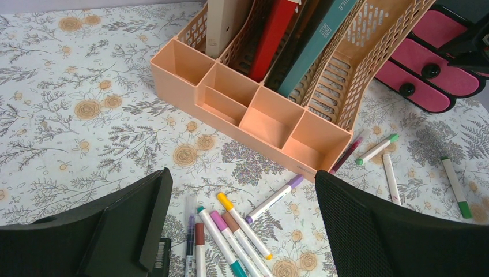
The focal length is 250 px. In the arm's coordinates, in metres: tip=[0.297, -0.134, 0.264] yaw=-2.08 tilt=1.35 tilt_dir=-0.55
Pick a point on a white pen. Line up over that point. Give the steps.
White pen: at (223, 199)
Where the gripper would land: (212, 228)
Error right in the picture ≈ 0.015 m
Error up in the picture ≈ 0.044 m
Picture right, in the arm's axes = (cos(yaw), sin(yaw)) = (cos(-2.08), sin(-2.08)) = (-0.487, -0.873)
Picture up, in the arm's axes = (-sin(yaw), cos(yaw)) = (0.873, -0.487)
Move = error right · picture right + error up · picture up = 0.015 · (-0.487, -0.873) + 0.044 · (0.873, -0.487) = (0.031, -0.035) m
New position = tip + move = (0.297, -0.134) + (0.031, -0.035) = (0.328, -0.169) m
Distance to move = √(0.031² + (-0.035)²) = 0.047 m
Lined up before the move (within 0.02 m)? 0.047 ≥ 0.02, so no
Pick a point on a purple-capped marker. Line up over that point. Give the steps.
Purple-capped marker: at (297, 179)
Where the gripper would land: (212, 228)
Error right in the picture ≈ 0.140 m
Error up in the picture ≈ 0.085 m
Picture right, in the arm's axes = (cos(yaw), sin(yaw)) = (cos(-2.08), sin(-2.08)) = (-0.487, -0.873)
Picture up, in the arm's axes = (-sin(yaw), cos(yaw)) = (0.873, -0.487)
Move = error right · picture right + error up · picture up = 0.140 · (-0.487, -0.873) + 0.085 · (0.873, -0.487) = (0.006, -0.164) m
New position = tip + move = (0.297, -0.134) + (0.006, -0.164) = (0.303, -0.298) m
Distance to move = √(0.006² + (-0.164)²) = 0.164 m
Lined up before the move (within 0.02 m)? 0.164 ≥ 0.02, so no
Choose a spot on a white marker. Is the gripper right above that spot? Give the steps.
White marker: at (367, 156)
Where the gripper would land: (212, 228)
Error right in the picture ≈ 0.284 m
Error up in the picture ≈ 0.138 m
Picture right, in the arm's axes = (cos(yaw), sin(yaw)) = (cos(-2.08), sin(-2.08)) = (-0.487, -0.873)
Picture up, in the arm's axes = (-sin(yaw), cos(yaw)) = (0.873, -0.487)
Move = error right · picture right + error up · picture up = 0.284 · (-0.487, -0.873) + 0.138 · (0.873, -0.487) = (-0.018, -0.315) m
New position = tip + move = (0.297, -0.134) + (-0.018, -0.315) = (0.279, -0.449) m
Distance to move = √((-0.018)² + (-0.315)²) = 0.316 m
Lined up (within 0.02 m)? 0.316 ≥ 0.02, so no
